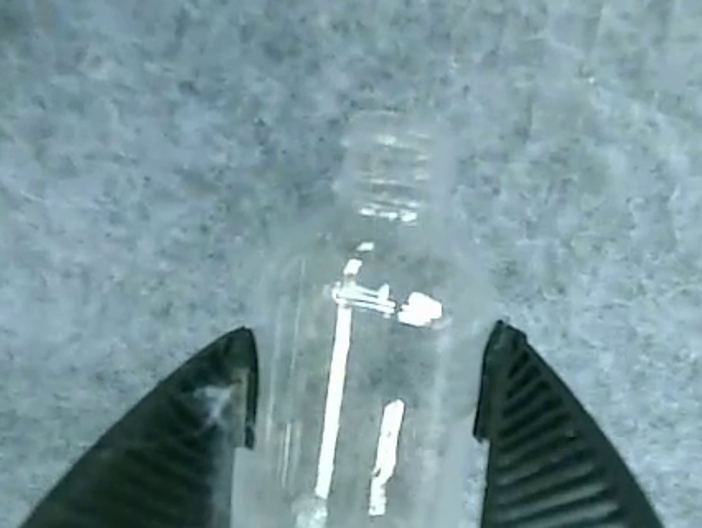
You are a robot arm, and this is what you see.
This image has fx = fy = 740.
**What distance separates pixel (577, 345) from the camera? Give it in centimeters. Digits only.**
14.8

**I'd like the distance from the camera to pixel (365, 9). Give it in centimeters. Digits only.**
12.4

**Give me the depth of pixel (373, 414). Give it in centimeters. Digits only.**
14.7

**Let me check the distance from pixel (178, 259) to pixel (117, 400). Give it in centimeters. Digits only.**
3.4

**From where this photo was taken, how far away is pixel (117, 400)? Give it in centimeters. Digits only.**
15.5

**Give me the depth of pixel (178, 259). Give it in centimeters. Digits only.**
14.3

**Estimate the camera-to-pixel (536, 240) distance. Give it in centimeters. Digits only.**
14.0

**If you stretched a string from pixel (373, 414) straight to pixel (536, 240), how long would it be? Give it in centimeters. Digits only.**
4.6

